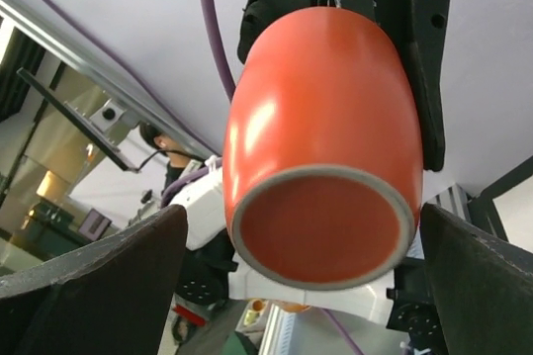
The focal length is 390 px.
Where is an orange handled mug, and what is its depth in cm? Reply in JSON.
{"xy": [323, 155], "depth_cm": 10.4}
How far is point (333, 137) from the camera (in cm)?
10.7
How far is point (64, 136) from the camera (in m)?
3.891
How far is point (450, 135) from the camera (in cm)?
69.7
